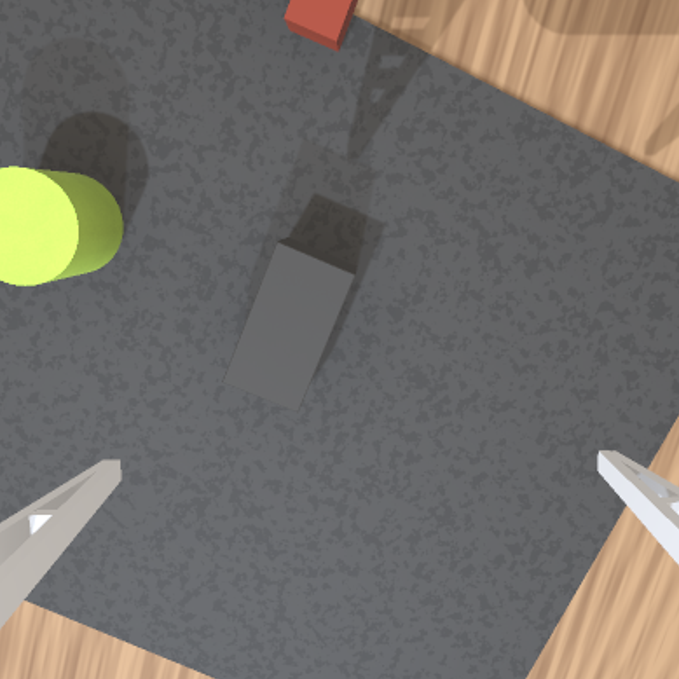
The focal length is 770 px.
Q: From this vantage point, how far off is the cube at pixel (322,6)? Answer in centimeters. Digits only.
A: 27.7
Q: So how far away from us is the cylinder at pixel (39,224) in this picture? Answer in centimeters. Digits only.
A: 26.6
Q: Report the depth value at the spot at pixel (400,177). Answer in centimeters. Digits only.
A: 30.5
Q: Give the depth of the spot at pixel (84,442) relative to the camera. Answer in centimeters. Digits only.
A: 32.9
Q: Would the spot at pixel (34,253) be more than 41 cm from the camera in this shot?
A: No.
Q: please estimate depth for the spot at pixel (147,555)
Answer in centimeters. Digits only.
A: 33.7
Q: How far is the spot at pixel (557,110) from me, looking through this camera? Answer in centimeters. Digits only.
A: 30.1
